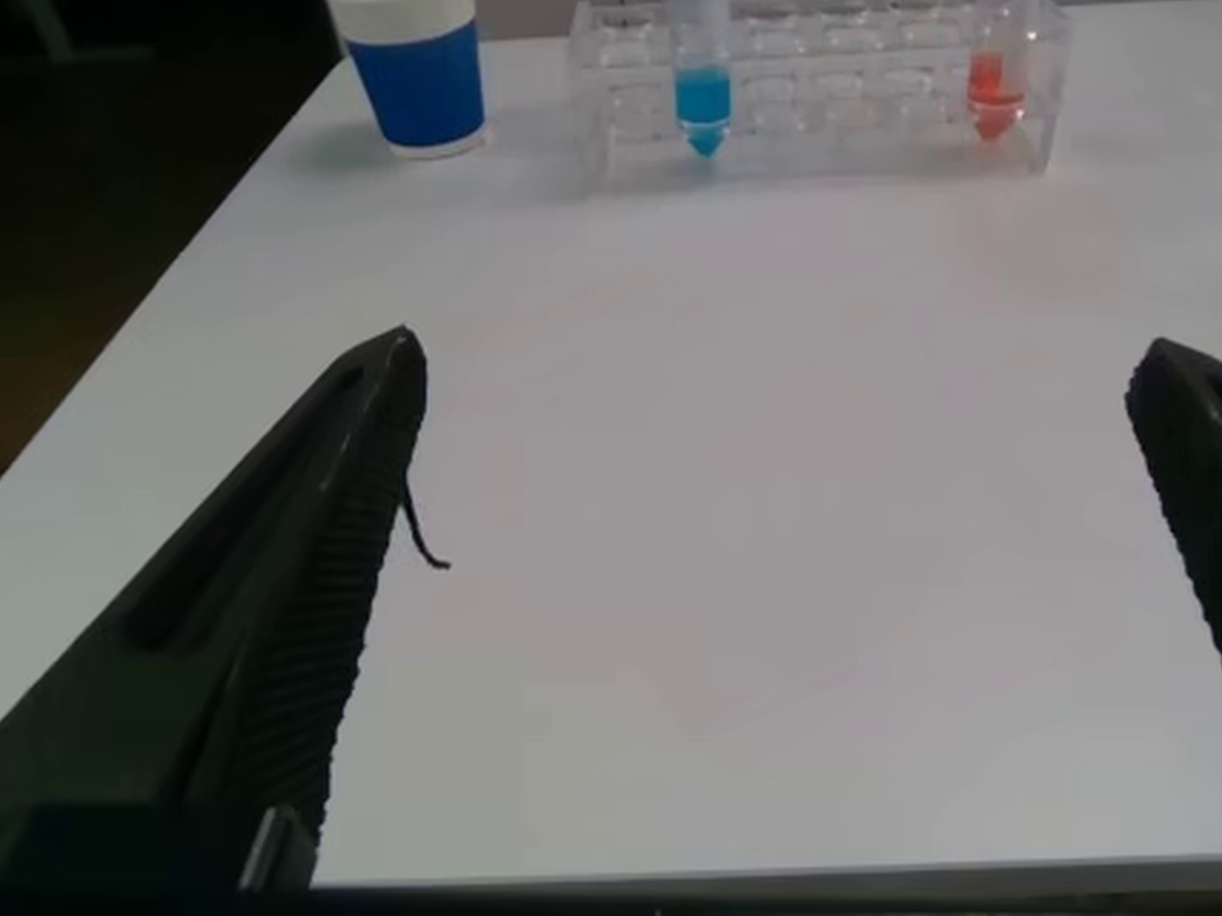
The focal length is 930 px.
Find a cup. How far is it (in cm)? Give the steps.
Location: (404, 10)
Opposite edges: (353, 62), (475, 52)
Apparent size = sqrt((475 - 353)**2 + (62 - 52)**2) = 122 px
Real size ~ 6.4 cm
Depth = focal length * real size / apparent size = 930 * 6.4 / 122 = 48.8 cm
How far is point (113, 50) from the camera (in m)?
3.039
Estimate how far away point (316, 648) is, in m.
0.084
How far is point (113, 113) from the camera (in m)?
2.641
